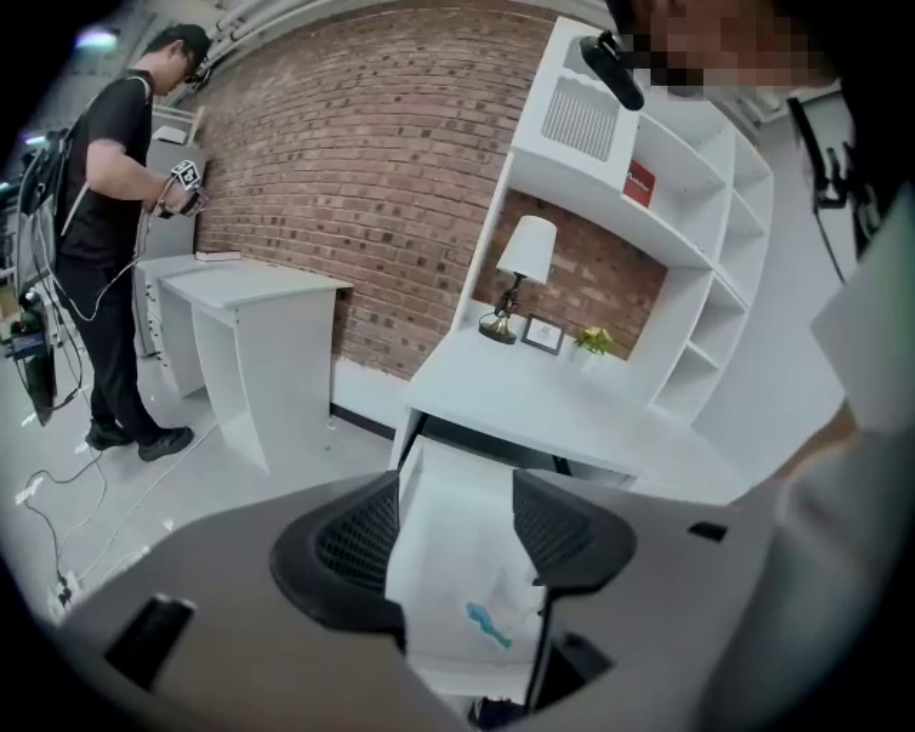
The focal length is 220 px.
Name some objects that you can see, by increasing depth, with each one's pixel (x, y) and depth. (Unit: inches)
white desk: [522, 395]; 14.7 in
white shelf unit: [561, 185]; 19.0 in
white table lamp: [528, 253]; 21.7 in
yellow potted flower: [594, 342]; 27.4 in
framed picture: [541, 333]; 30.2 in

